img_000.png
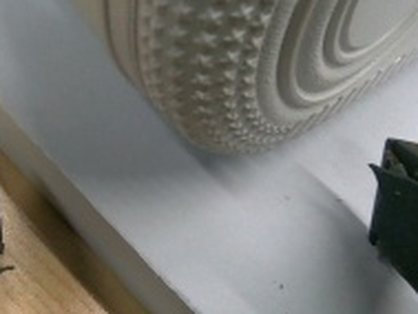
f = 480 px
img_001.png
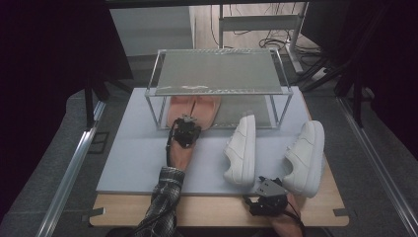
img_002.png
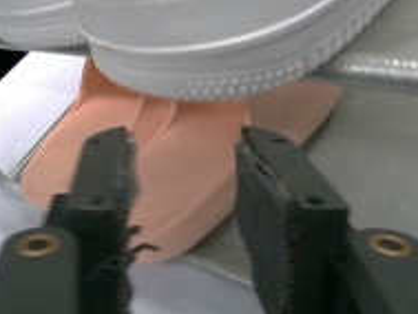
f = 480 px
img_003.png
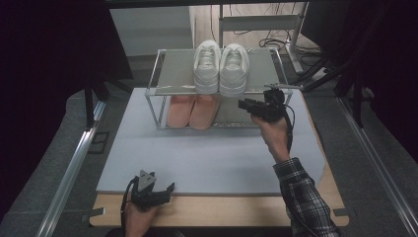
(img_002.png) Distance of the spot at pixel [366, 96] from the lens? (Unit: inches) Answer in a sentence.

The camera is separated from the spot at pixel [366, 96] by 15.3 inches.

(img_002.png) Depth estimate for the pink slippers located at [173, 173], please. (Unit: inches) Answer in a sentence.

Measured from the camera, the pink slippers located at [173, 173] are 13.5 inches away.

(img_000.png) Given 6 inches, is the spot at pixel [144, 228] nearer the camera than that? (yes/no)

yes

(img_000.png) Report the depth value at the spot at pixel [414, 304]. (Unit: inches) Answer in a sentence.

The camera's distance to the spot at pixel [414, 304] comes out to 4.2 inches.

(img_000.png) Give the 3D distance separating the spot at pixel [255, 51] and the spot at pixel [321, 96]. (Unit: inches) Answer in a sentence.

The Euclidean distance from the spot at pixel [255, 51] to the spot at pixel [321, 96] measures 1.3 inches.

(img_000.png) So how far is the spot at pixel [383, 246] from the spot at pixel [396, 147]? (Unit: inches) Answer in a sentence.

A straight line from the spot at pixel [383, 246] to the spot at pixel [396, 147] would be 0.9 inches long.

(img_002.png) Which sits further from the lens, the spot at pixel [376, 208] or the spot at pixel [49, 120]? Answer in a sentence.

Comparing the spot at pixel [376, 208] and the spot at pixel [49, 120], the more distant object is the spot at pixel [49, 120].

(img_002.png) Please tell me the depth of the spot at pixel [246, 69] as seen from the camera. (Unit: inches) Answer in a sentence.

The picture puts the spot at pixel [246, 69] at a depth of 5.4 inches.

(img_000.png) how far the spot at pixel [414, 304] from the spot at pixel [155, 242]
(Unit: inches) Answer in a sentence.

The estimated distance from the spot at pixel [155, 242] to the spot at pixel [414, 304] is 2.2 inches.

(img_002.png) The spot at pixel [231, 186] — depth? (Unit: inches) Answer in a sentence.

Relative to the camera, the spot at pixel [231, 186] sits at a depth of 13.0 inches.

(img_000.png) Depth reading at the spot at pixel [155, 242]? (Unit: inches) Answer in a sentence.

The camera's distance to the spot at pixel [155, 242] comes out to 3.7 inches.

